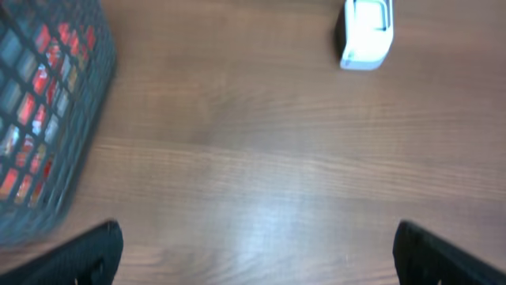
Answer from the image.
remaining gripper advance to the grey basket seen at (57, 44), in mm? approx. 234 millimeters
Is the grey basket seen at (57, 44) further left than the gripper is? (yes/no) yes
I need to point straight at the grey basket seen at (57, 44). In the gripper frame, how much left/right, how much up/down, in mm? 221 millimeters to the left, 46 millimeters up
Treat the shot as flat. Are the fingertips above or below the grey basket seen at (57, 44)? below
